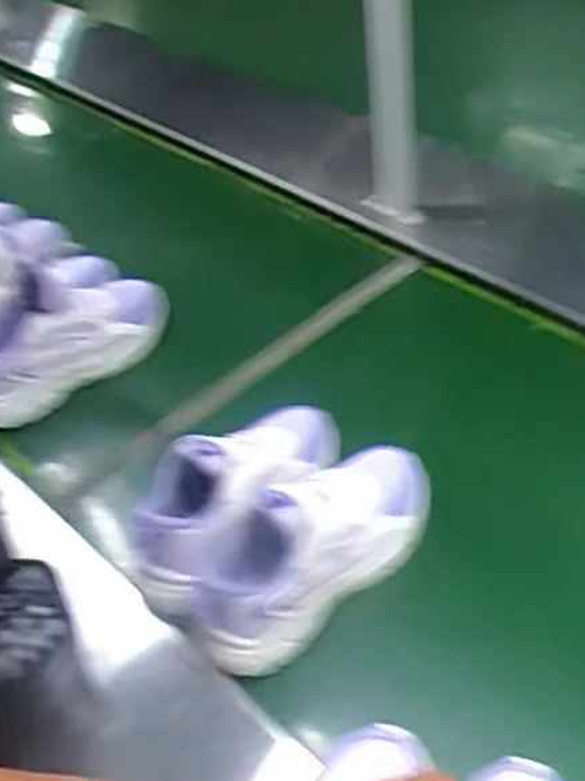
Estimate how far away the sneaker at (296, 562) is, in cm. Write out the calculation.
Opposite edges: (199, 643), (416, 455)
Actual span parallel to the image plane ≈ 25.4 cm
Span in the image = √((416 - 199)² + (643 - 455)²) = 287 px
Focal length ≈ 840 px
Distance from the camera = focal length × actual span / span in the image = 840 × 25.4 / 287 = 74.3 cm
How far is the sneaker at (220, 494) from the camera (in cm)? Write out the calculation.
Opposite edges: (323, 409), (143, 596)
Actual span parallel to the image plane ≈ 24.4 cm
Span in the image = √((323 - 143)² + (596 - 409)²) = 260 px
Distance from the camera = focal length × actual span / span in the image = 840 × 24.4 / 260 = 78.8 cm
